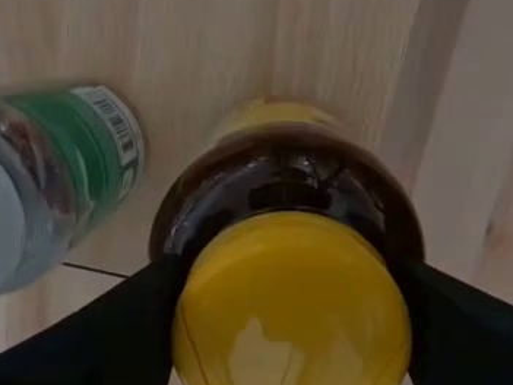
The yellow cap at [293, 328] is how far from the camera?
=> 0.088 metres
